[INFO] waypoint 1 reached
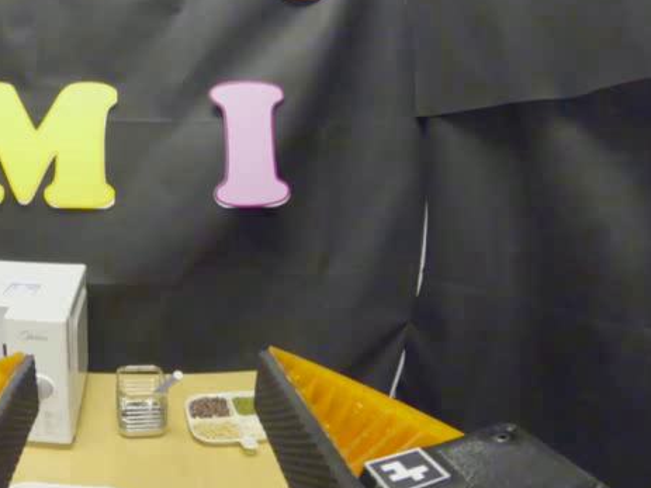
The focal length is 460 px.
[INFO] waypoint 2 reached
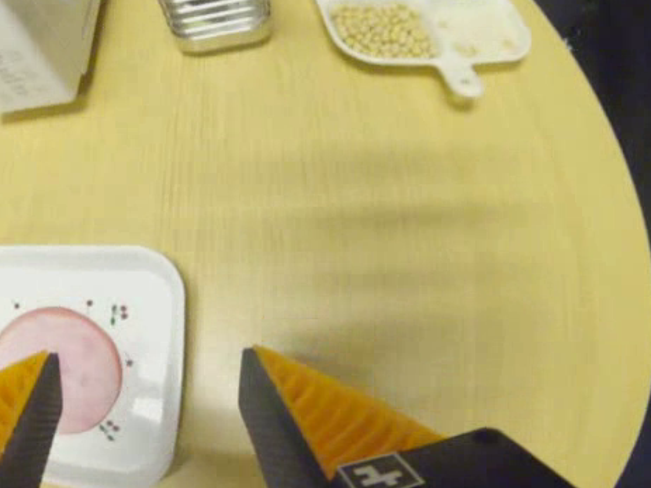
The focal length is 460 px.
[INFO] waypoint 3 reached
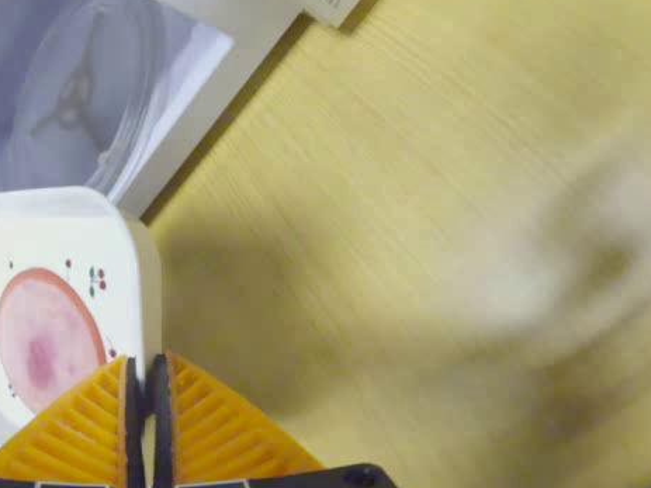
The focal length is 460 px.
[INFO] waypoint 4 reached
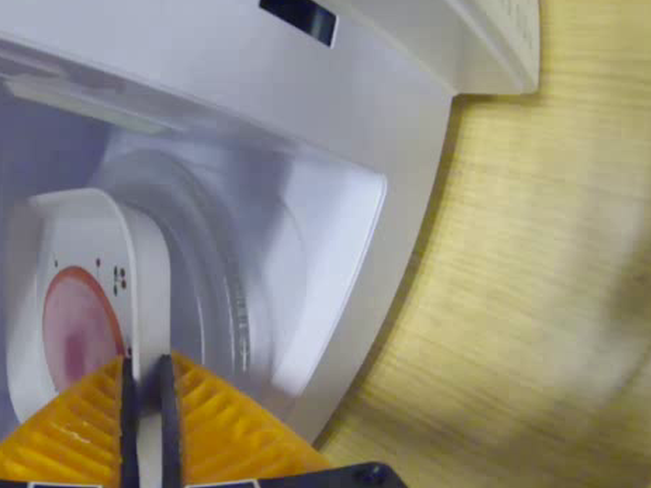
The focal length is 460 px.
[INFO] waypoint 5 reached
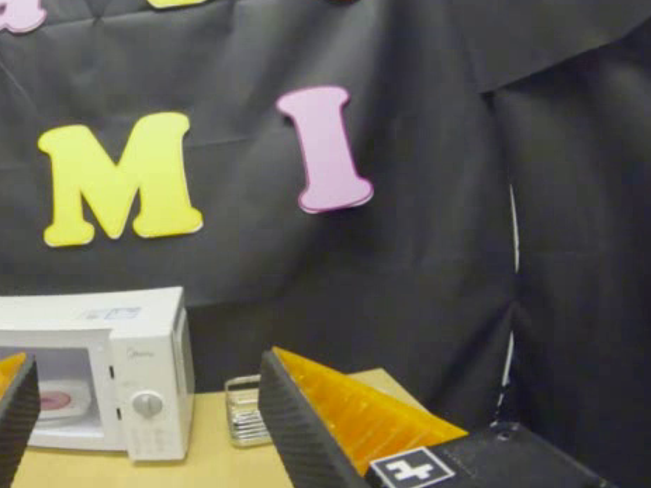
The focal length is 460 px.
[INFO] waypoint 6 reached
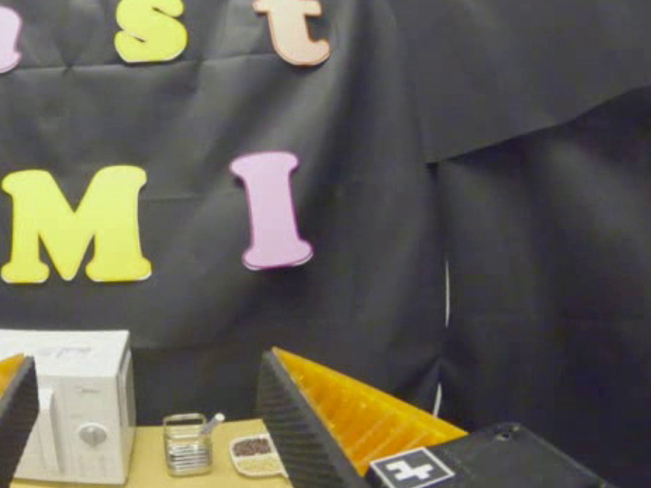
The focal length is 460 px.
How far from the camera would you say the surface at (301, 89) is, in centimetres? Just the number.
111.3
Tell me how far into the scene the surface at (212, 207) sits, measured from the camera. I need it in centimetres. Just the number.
101.8
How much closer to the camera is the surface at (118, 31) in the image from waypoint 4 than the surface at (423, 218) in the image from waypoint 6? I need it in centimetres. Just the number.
111.7
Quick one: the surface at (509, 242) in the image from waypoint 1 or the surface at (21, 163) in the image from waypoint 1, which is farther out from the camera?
surface at (509, 242) in the image from waypoint 1
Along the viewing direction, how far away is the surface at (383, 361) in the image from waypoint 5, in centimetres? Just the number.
105.1
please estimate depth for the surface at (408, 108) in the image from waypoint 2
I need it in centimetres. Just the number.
29.0
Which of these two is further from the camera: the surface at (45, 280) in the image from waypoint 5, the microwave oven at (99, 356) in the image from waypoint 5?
surface at (45, 280) in the image from waypoint 5
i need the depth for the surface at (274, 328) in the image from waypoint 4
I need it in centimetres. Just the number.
16.4
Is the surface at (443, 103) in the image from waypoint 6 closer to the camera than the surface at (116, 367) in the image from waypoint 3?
no
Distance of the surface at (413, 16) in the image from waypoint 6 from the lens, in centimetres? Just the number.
114.5
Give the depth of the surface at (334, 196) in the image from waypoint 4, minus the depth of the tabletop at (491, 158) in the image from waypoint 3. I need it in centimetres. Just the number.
-6.6
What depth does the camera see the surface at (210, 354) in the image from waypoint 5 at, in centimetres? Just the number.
94.6
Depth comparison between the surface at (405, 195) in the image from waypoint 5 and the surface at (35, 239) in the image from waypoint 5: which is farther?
surface at (405, 195) in the image from waypoint 5
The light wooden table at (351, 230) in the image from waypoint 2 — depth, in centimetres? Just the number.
26.0
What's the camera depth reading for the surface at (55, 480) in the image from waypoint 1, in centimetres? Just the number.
44.3
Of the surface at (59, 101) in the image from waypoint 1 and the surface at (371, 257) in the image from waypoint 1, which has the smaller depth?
surface at (59, 101) in the image from waypoint 1
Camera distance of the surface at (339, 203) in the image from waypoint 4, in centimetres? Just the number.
15.0
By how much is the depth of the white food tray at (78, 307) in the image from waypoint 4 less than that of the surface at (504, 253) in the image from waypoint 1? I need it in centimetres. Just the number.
77.2
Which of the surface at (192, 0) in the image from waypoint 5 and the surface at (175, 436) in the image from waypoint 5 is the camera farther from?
surface at (192, 0) in the image from waypoint 5
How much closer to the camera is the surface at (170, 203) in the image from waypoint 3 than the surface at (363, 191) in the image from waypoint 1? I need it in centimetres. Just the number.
75.3
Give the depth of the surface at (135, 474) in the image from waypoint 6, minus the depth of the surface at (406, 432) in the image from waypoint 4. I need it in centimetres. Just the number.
47.0
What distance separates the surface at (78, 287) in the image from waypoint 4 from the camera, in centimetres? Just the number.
16.4
